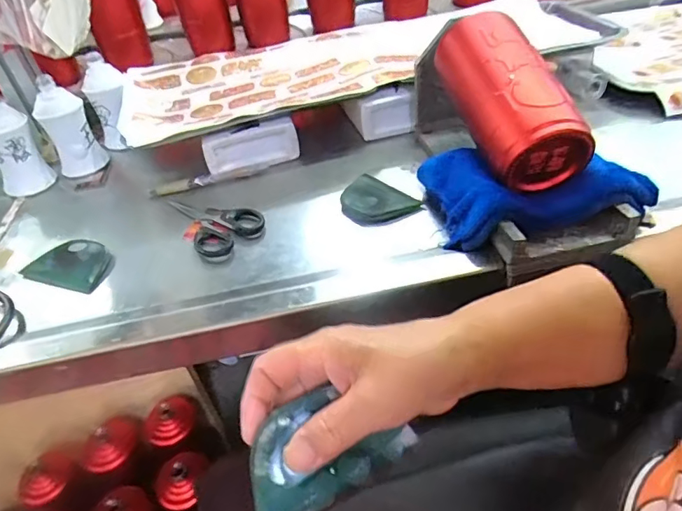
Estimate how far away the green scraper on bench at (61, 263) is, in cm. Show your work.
Opposite edges: (19, 272), (114, 258)
Real span ~ 9.4 cm
Span in pixels = sqrt((114 - 19)**2 + (272 - 258)**2) = 96 px
Focal length ~ 490 px
Distance = focal length * real span / span in pixels = 490 * 9.4 / 96 = 48.0 cm
